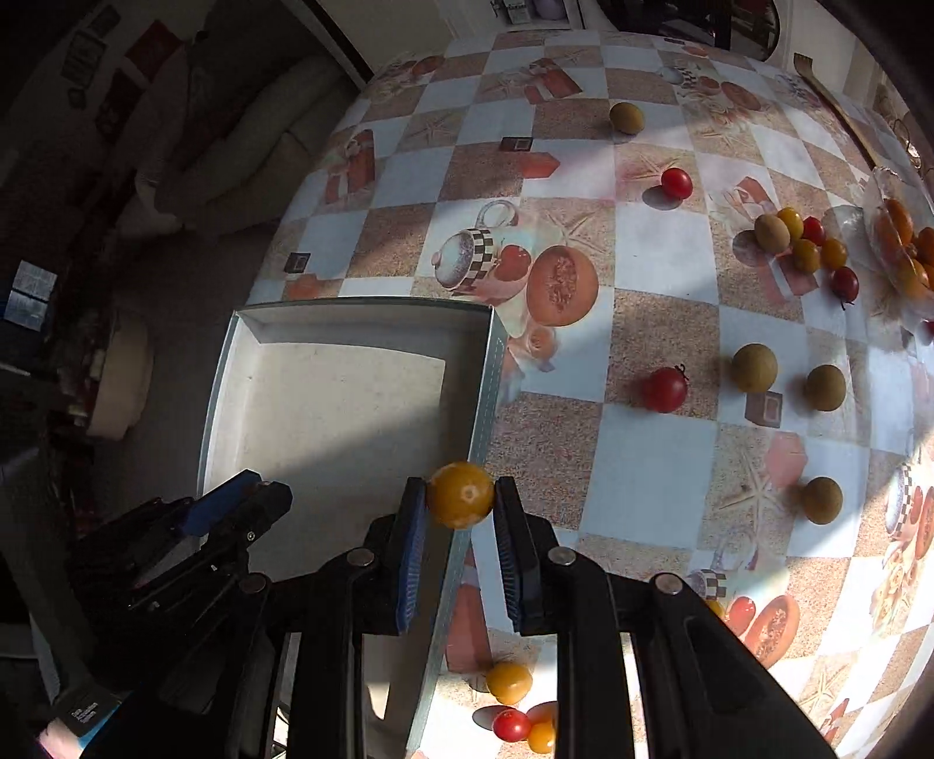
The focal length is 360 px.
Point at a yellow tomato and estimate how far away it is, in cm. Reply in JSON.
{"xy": [460, 495], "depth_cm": 11.0}
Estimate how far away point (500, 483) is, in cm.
11.5
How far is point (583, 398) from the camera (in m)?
0.177
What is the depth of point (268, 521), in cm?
15.9
